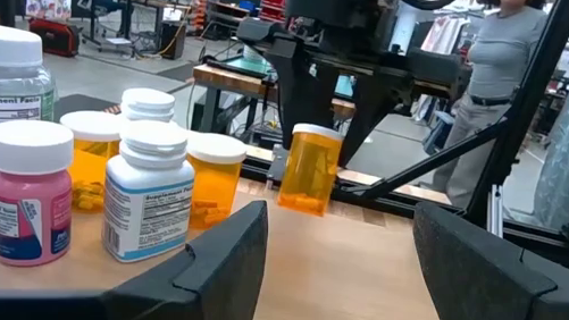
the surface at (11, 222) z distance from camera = 21.5 cm.
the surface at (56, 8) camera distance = 458.2 cm.
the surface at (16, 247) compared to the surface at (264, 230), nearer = The surface at (264, 230).
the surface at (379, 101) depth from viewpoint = 29.8 cm.
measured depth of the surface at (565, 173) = 232.4 cm.
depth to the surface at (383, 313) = 24.6 cm.
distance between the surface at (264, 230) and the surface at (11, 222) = 18.6 cm.
